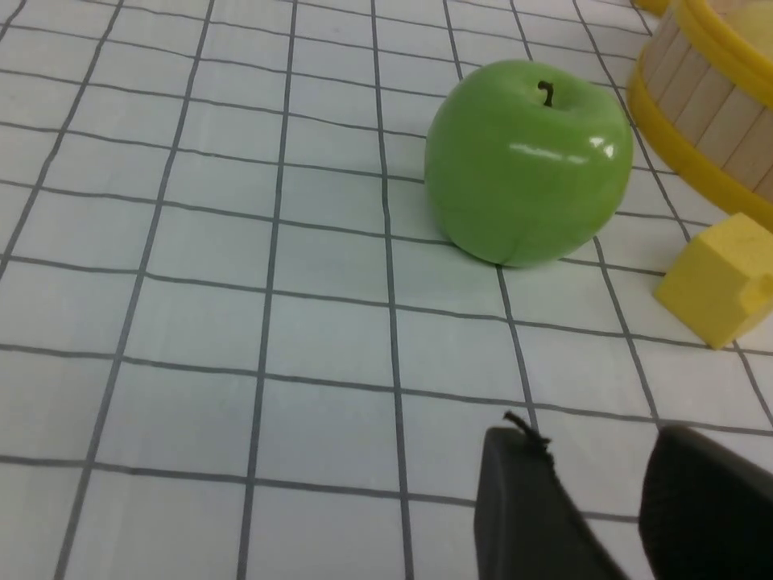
Q1. If the green apple were shoved to the left across the picture, would it head toward the middle or the edge?
A1. the middle

Q2. With the gripper at the image centre, which of its sides is less likely to bump the green apple, right or left?
A2. left

